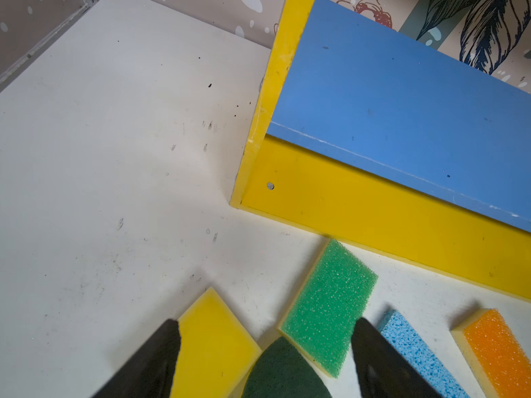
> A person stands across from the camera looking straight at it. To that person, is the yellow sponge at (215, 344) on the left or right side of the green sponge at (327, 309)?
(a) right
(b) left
a
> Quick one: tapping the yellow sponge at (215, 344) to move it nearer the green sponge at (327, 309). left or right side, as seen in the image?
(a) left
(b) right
a
